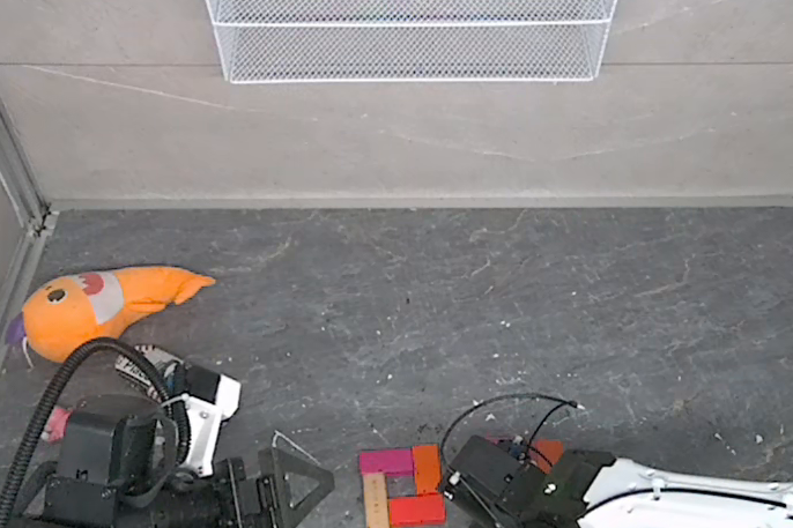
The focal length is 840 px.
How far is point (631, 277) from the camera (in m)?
1.152
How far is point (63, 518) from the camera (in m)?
0.571
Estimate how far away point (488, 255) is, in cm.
117.3
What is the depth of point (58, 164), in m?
1.215
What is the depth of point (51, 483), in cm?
57.0
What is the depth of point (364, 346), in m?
1.078
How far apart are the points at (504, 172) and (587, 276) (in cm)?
20.0
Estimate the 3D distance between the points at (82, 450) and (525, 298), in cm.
68.2
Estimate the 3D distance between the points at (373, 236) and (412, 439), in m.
0.328
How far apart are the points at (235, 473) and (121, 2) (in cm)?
64.5
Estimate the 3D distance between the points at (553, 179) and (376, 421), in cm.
47.0
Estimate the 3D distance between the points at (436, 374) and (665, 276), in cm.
35.2
